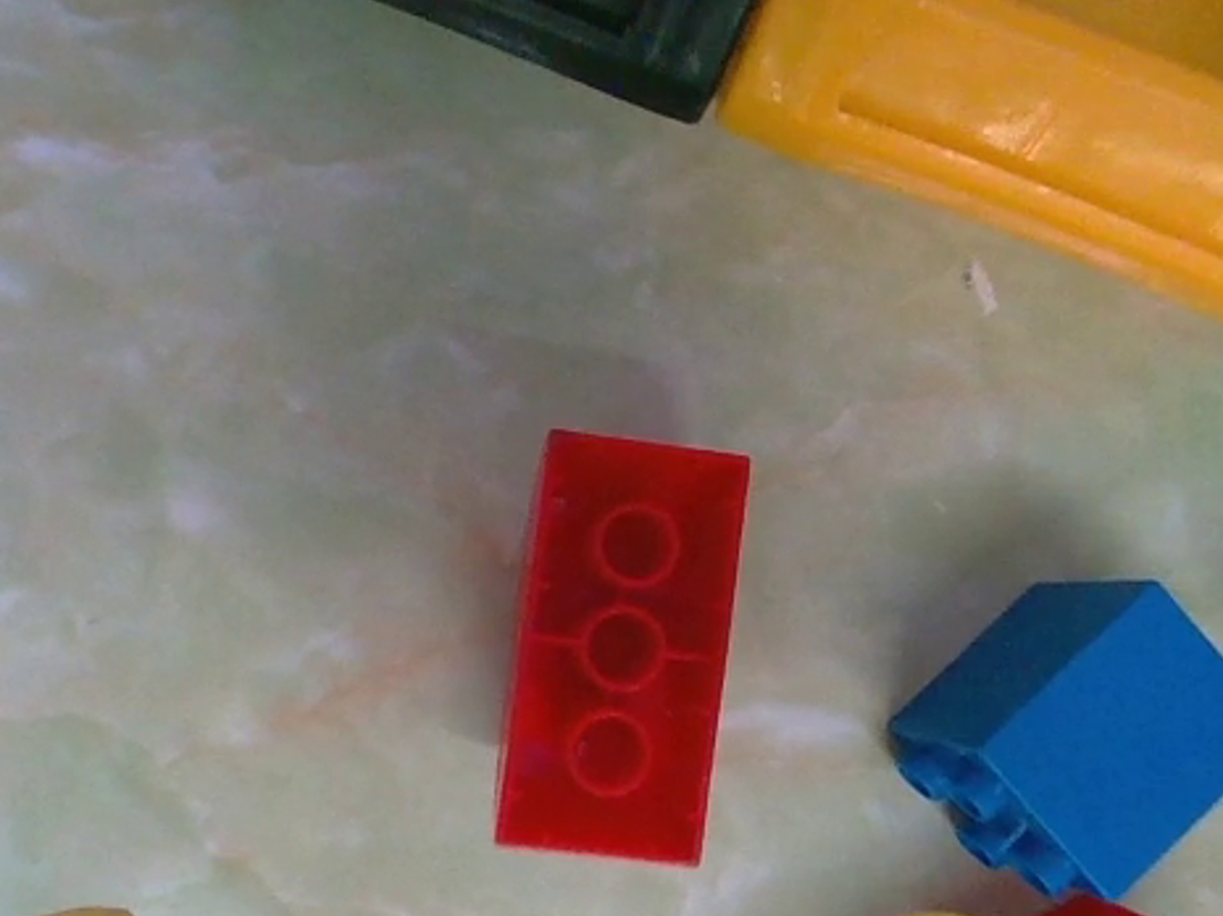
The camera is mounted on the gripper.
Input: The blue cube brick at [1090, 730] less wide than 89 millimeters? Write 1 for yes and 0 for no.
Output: 1
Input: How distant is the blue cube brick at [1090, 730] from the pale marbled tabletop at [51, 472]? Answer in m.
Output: 0.171 meters
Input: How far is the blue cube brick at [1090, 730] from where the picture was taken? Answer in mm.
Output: 153 millimeters
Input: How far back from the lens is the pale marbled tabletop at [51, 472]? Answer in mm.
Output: 176 millimeters
